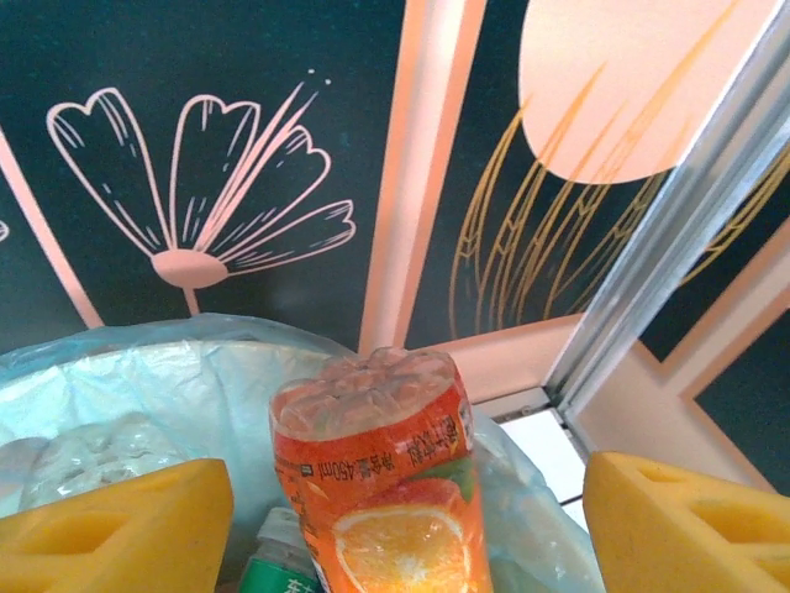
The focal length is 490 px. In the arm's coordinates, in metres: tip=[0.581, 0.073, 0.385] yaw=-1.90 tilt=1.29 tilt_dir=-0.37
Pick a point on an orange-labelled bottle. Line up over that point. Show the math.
Orange-labelled bottle: pixel (370, 433)
Spot straight below the gripper: (377, 582)
Gap right in the picture ≈ -0.006 m
Gap up in the picture ≈ 0.027 m
Picture right, in the arm's axes = (cos(yaw), sin(yaw)) = (cos(-1.90), sin(-1.90)) = (-0.323, -0.946)
Picture up, in the arm's axes = (-sin(yaw), cos(yaw)) = (0.946, -0.323)
Move = gap right · picture right + gap up · picture up = -0.006 · (-0.323, -0.946) + 0.027 · (0.946, -0.323) = (0.027, -0.003) m
New position = tip + move = (0.581, 0.073) + (0.027, -0.003) = (0.608, 0.070) m
Length of the move = √(0.027² + (-0.003)²) = 0.027 m
Lined up already (within 0.02 m)? 0.027 ≥ 0.02, so no
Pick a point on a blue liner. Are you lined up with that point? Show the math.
Blue liner: pixel (148, 371)
Spot straight below the gripper: (377, 582)
Gap right in the picture ≈ -0.092 m
Gap up in the picture ≈ 0.076 m
Picture right, in the arm's axes = (cos(yaw), sin(yaw)) = (cos(-1.90), sin(-1.90)) = (-0.323, -0.946)
Picture up, in the arm's axes = (-sin(yaw), cos(yaw)) = (0.946, -0.323)
Move = gap right · picture right + gap up · picture up = -0.092 · (-0.323, -0.946) + 0.076 · (0.946, -0.323) = (0.102, 0.062) m
New position = tip + move = (0.581, 0.073) + (0.102, 0.062) = (0.683, 0.135) m
Length of the move = √(0.102² + 0.062²) = 0.119 m
Lined up (within 0.02 m)? 0.119 ≥ 0.02, so no
